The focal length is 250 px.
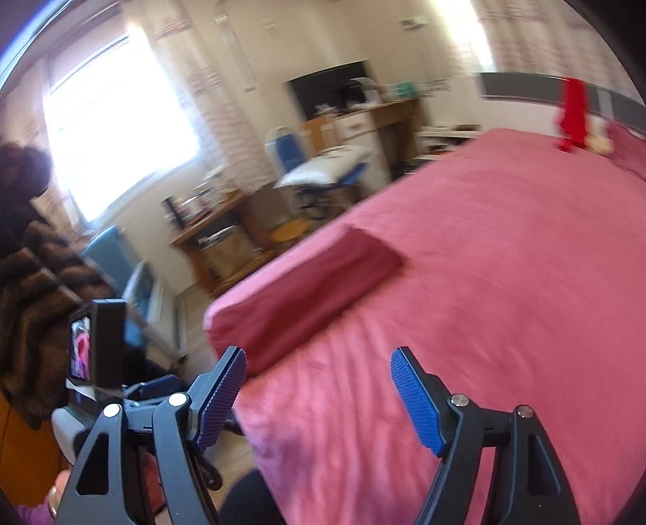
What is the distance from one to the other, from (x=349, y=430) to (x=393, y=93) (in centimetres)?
208.5

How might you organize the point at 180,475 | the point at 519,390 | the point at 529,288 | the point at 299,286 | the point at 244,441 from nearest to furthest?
1. the point at 180,475
2. the point at 519,390
3. the point at 529,288
4. the point at 299,286
5. the point at 244,441

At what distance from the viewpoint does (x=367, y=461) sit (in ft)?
0.824

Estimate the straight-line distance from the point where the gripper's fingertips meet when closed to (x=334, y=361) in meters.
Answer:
0.281

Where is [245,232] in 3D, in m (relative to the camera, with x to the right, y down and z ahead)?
(-0.438, -0.303, 1.438)

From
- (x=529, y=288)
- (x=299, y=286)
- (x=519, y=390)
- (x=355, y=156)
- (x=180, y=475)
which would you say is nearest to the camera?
(x=180, y=475)

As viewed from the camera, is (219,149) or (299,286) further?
(219,149)

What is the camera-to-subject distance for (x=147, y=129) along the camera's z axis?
4.303 ft

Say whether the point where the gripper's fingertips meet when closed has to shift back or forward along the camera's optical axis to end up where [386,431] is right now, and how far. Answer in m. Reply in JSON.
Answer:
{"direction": "forward", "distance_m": 0.144}

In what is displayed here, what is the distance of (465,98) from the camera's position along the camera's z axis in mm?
1088

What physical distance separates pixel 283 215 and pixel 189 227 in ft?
2.868

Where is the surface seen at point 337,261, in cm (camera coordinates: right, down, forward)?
(4.4, -4.6, 54.5)

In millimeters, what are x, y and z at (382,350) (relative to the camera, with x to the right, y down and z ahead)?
(102, 106, 372)

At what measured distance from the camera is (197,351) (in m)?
1.305

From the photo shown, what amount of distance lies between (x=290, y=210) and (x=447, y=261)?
1.735 meters

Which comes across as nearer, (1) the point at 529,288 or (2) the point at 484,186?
(1) the point at 529,288

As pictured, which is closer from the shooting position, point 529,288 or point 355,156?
point 529,288

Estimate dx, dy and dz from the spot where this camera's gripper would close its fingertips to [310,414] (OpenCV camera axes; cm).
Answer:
(-1.2, 15.9, 20.6)

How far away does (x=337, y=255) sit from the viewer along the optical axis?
565 mm

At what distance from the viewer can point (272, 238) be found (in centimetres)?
150.9

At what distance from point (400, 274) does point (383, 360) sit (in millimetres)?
191

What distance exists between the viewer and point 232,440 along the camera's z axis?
2.604ft

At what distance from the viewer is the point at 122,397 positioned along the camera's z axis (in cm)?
10.7

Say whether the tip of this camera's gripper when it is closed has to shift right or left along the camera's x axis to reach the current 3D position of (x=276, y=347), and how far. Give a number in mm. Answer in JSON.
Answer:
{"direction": "left", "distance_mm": 79}

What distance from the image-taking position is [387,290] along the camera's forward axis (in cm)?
46.0

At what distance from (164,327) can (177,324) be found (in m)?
0.246

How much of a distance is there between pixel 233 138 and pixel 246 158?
0.177 m
